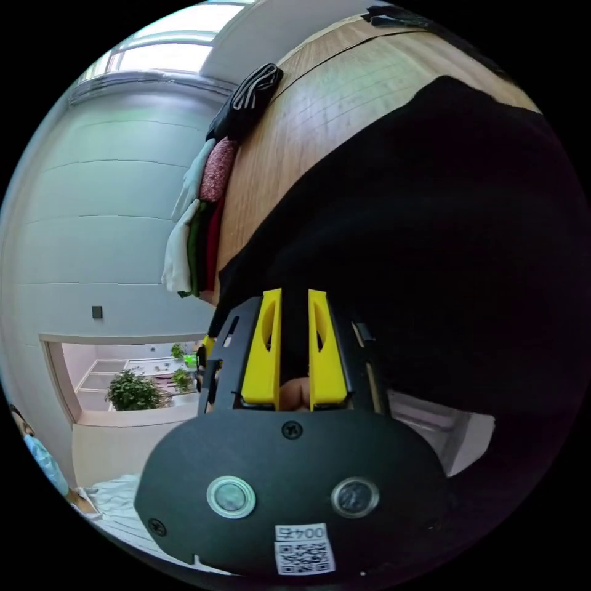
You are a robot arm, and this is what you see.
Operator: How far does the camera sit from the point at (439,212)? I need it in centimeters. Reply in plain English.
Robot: In camera coordinates, the point at (439,212) has a depth of 16.0 cm.
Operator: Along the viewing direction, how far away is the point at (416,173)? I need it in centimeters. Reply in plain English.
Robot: The camera is separated from the point at (416,173) by 17.3 cm.
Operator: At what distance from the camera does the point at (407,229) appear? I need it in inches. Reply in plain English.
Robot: Looking through the camera, the point at (407,229) is about 7.7 in away.
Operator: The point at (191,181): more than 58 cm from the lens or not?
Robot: Yes
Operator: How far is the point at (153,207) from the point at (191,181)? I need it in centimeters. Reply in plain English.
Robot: Going straight from the point at (153,207) to the point at (191,181) covers 150.8 cm.
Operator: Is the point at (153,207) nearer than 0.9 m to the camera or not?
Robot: No
